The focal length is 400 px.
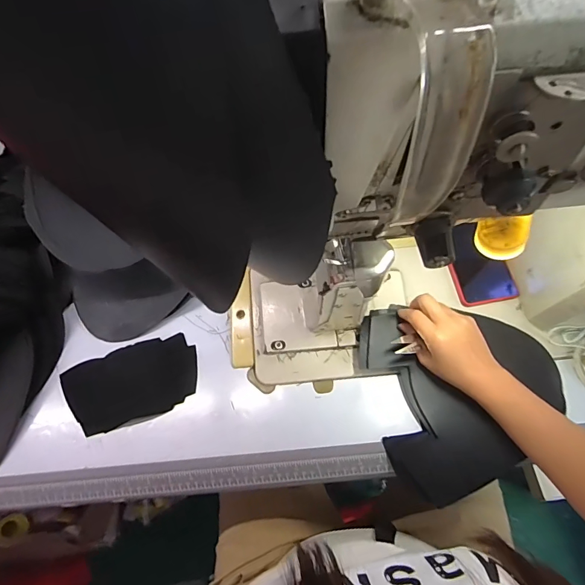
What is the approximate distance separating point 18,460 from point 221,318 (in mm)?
299

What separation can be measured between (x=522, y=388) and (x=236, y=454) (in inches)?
13.21

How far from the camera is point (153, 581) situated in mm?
1138

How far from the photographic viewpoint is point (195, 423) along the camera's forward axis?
0.499 meters

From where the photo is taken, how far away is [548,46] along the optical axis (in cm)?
14.9

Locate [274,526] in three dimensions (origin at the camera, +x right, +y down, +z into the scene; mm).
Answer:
(-24, 317, 542)

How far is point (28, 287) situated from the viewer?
1.752 feet

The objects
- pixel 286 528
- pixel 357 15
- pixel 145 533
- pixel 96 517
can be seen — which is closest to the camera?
pixel 357 15

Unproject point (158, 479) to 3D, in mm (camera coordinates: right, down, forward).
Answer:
(-160, 224, 478)

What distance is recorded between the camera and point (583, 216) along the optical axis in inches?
15.72

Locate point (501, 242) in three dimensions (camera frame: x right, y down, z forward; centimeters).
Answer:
(14.5, -3.5, 27.8)

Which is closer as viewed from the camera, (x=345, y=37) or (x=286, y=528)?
(x=345, y=37)

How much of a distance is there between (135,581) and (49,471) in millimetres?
879

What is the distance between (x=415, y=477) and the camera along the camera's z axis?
1.521 feet

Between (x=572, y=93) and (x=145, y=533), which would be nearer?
(x=572, y=93)

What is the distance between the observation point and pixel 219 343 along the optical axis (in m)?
0.549

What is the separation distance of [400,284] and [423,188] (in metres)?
0.395

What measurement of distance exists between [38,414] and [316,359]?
1.186 ft

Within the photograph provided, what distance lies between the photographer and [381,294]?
1.793 ft

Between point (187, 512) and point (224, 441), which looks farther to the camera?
point (187, 512)

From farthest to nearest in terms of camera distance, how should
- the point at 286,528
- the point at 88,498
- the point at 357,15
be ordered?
the point at 286,528 → the point at 88,498 → the point at 357,15

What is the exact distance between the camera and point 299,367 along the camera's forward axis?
523mm

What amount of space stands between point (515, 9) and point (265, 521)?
59.0cm
